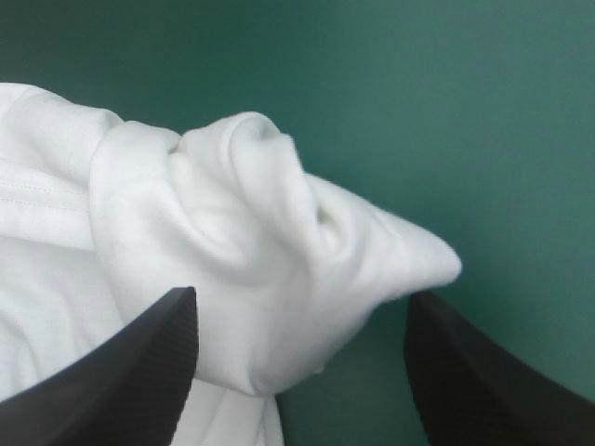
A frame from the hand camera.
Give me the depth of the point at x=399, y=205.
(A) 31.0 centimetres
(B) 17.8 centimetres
B
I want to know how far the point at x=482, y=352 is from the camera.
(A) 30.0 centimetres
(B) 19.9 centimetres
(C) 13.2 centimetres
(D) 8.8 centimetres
D
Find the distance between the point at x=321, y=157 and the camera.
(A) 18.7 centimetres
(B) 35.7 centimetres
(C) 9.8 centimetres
A
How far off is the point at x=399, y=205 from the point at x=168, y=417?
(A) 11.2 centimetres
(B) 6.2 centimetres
A
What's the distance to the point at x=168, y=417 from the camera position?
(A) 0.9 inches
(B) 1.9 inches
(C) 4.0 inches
C
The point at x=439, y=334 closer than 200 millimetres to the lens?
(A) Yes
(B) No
A
